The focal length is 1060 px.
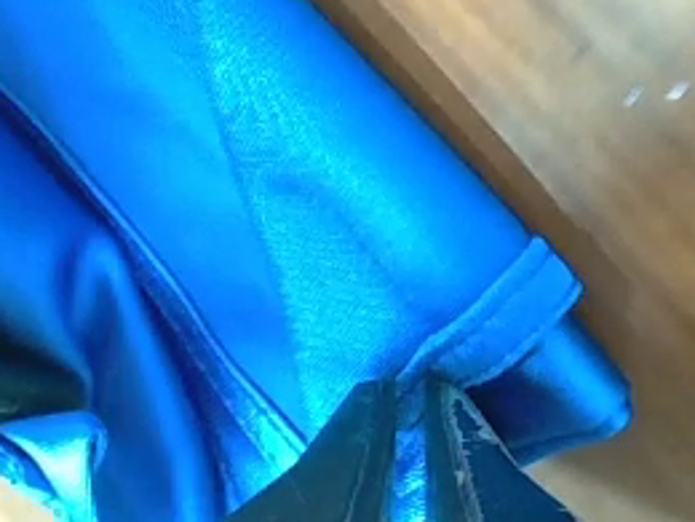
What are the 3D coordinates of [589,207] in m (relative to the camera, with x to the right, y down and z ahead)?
(0.029, -0.006, 0.125)

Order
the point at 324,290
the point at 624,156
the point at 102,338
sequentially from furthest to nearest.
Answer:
the point at 102,338 > the point at 324,290 > the point at 624,156

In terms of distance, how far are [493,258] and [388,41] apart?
30 millimetres

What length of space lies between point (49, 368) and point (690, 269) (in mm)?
96

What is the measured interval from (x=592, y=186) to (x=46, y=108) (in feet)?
0.288

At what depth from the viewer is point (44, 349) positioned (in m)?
0.162

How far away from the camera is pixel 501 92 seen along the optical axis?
12.6cm

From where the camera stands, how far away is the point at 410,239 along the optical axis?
133 millimetres

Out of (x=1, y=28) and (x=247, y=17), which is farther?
(x=1, y=28)

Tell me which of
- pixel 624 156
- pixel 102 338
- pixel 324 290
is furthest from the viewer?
pixel 102 338

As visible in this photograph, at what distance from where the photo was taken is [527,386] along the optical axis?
0.438 feet

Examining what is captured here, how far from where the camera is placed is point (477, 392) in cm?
13.7

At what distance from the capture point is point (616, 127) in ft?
0.388

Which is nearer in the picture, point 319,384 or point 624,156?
point 624,156

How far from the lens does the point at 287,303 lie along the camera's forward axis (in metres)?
0.151

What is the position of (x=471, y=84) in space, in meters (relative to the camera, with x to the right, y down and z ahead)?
(0.015, -0.021, 0.128)

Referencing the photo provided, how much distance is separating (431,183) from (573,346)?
27 millimetres

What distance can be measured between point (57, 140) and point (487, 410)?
80mm

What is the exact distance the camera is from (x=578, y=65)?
0.385ft

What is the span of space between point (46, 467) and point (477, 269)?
71mm

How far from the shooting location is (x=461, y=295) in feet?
0.434

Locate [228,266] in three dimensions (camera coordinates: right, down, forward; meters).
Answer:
(-0.018, 0.001, 0.159)
